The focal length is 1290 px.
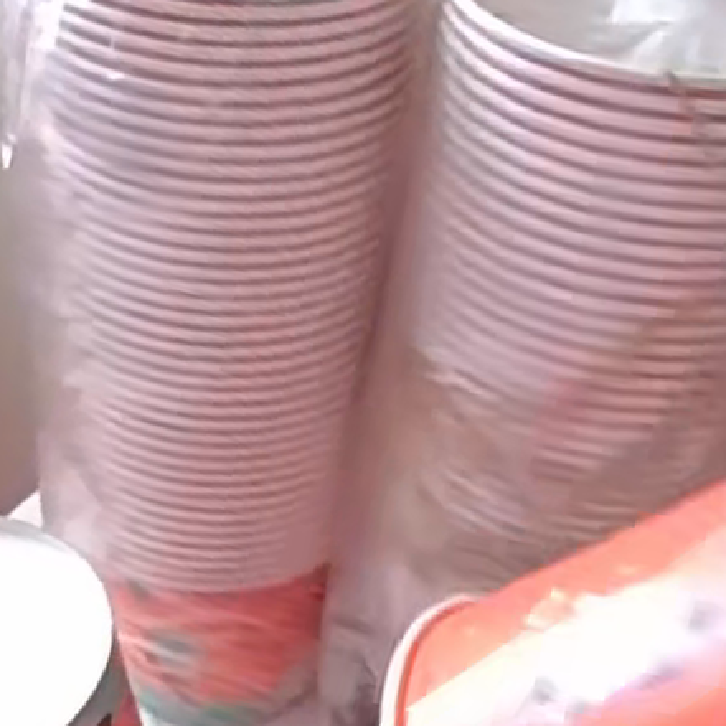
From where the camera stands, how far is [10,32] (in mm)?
534

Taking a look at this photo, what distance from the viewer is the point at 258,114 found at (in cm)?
50.9

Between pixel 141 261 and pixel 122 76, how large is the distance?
0.316ft

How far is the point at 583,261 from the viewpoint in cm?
47.7

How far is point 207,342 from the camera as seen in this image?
587 millimetres

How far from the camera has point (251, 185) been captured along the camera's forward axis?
535 millimetres

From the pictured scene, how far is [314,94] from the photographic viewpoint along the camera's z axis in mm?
516

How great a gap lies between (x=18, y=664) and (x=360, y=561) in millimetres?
205

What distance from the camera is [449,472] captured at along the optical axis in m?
0.55

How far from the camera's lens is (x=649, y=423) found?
499 mm

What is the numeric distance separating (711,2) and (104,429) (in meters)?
0.33

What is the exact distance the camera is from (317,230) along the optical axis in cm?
56.3

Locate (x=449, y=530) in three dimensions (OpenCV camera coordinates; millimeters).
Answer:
(37, 73, 558)

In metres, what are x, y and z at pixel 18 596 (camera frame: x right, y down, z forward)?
(-0.126, 0.085, 0.461)

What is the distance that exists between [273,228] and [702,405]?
0.19 metres

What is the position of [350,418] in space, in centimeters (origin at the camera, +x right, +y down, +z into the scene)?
(-0.6, 2.6, 59.8)

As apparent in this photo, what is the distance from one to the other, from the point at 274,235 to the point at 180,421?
10.8 cm

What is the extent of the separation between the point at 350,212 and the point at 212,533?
0.593 feet
